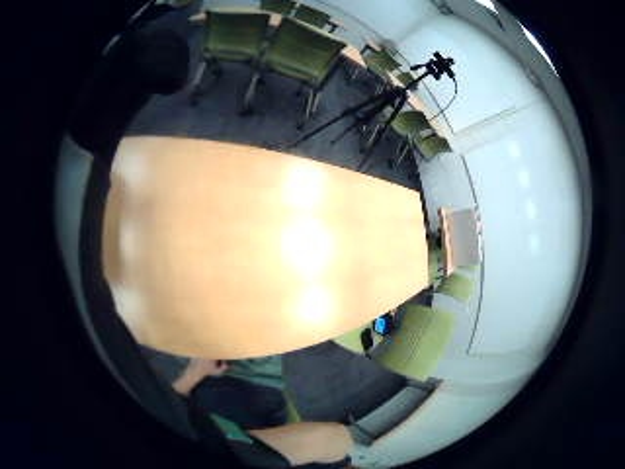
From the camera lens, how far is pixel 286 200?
31.8 centimetres

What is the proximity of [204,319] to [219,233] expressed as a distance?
17.2 cm

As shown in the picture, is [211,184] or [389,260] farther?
[389,260]

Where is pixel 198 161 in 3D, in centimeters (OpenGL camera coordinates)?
(-24.4, 13.3, -23.3)

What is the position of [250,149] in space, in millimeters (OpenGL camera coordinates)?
(-148, 171, -289)

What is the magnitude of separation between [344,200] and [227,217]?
291mm

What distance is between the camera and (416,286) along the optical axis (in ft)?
1.78

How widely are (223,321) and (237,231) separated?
7.11 inches

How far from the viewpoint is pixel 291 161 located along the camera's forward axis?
33.6cm

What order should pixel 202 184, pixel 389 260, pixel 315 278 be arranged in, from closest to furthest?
pixel 202 184
pixel 315 278
pixel 389 260

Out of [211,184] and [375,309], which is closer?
[211,184]

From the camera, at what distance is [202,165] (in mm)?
237

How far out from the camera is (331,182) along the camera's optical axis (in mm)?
383

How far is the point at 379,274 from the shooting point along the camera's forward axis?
43.0 centimetres

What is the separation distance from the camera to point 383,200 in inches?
19.03

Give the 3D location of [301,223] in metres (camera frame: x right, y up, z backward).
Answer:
(-0.035, 0.004, -0.328)

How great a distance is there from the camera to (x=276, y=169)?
31.5cm

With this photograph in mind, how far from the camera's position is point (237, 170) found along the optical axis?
27.3cm

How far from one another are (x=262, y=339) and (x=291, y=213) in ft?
0.92

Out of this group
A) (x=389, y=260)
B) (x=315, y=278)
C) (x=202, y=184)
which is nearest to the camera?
(x=202, y=184)

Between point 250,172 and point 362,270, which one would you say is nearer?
point 250,172

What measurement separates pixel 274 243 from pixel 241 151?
0.704 ft

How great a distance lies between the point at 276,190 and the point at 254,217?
0.250 ft
